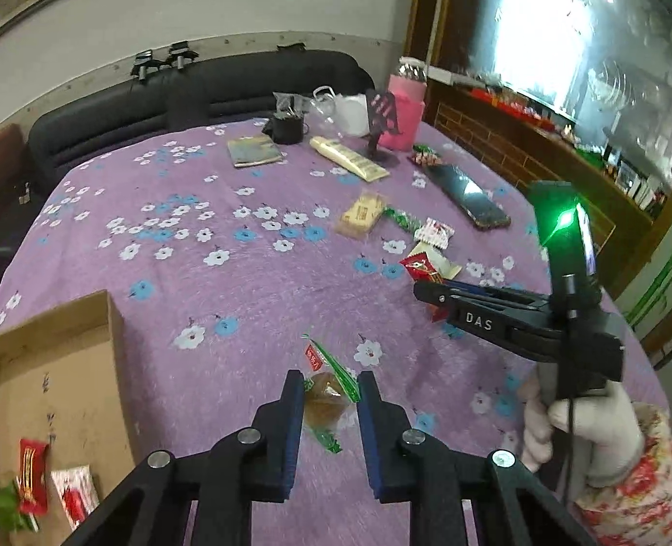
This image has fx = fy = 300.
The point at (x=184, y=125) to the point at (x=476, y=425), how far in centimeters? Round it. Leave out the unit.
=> 143
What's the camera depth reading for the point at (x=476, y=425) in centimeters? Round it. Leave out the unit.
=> 19
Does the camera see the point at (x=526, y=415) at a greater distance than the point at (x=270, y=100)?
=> No.
